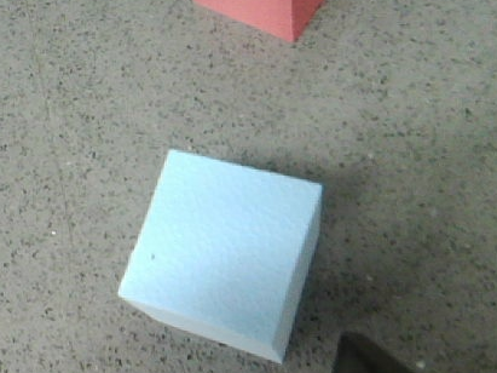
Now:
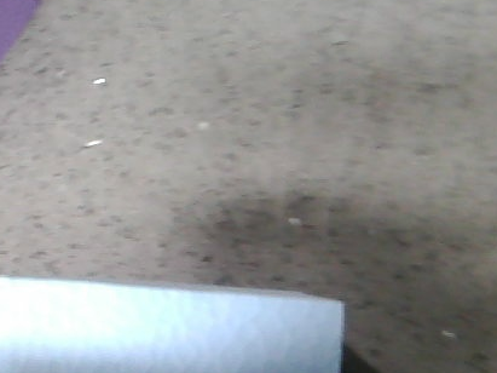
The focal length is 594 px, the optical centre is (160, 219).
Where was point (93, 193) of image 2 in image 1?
out of view
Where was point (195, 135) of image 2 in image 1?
out of view
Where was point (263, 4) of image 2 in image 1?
out of view
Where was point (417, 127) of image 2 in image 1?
out of view
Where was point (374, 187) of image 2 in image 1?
out of view
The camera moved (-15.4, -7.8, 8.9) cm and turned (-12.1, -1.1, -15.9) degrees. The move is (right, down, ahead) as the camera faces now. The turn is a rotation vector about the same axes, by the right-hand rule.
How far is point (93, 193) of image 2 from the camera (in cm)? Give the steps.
Match in image 1: out of view, so can't triangulate
Depth ≈ 23.4 cm
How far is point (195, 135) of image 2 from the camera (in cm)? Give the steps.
Match in image 1: out of view, so can't triangulate
Depth ≈ 23.0 cm
